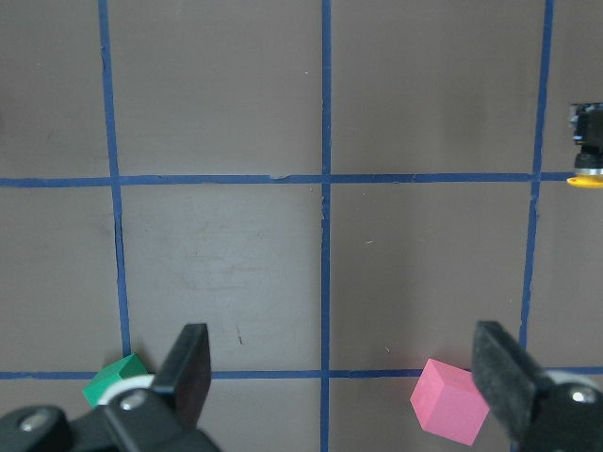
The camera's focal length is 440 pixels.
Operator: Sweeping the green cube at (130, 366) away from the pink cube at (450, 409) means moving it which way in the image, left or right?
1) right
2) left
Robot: 2
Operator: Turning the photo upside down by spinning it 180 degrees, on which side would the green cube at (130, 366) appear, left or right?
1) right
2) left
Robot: 1
